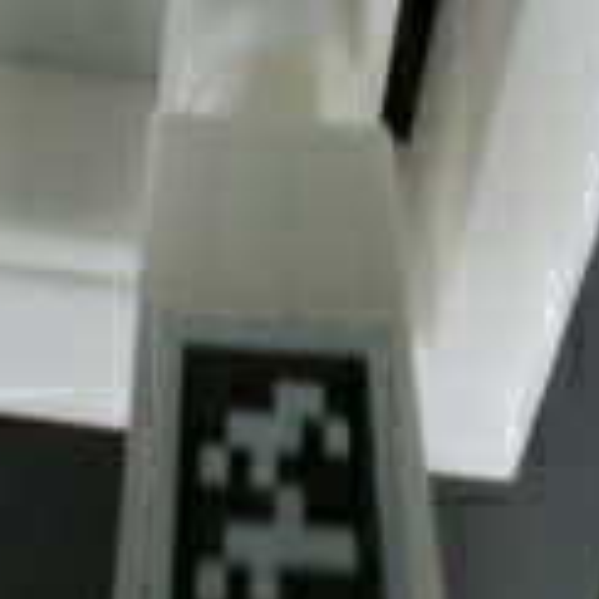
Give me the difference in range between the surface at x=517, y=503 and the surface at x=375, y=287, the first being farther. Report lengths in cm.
11.8
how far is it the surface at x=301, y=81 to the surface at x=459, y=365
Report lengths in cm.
4.4
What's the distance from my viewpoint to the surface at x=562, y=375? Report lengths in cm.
18.4
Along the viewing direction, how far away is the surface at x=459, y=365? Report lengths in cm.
13.8
